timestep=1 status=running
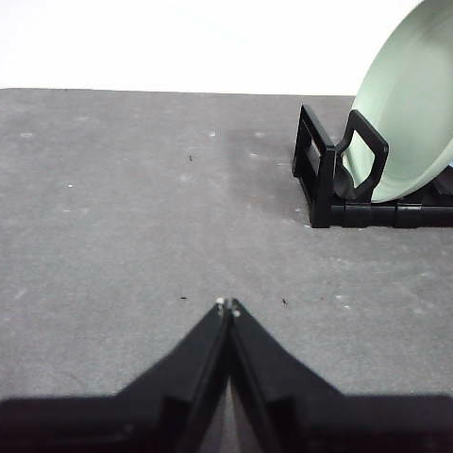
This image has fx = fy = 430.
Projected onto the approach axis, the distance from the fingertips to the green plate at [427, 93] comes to 0.31 m.
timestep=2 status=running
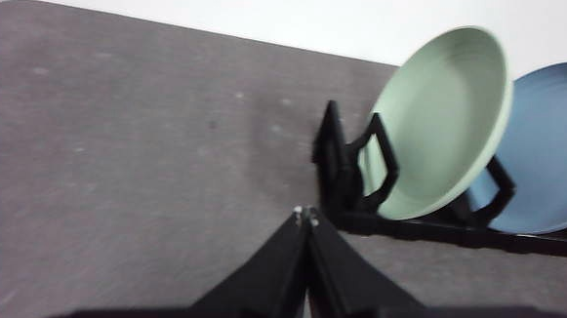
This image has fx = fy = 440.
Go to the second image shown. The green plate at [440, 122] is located 0.35 m from the end effector's fingertips.
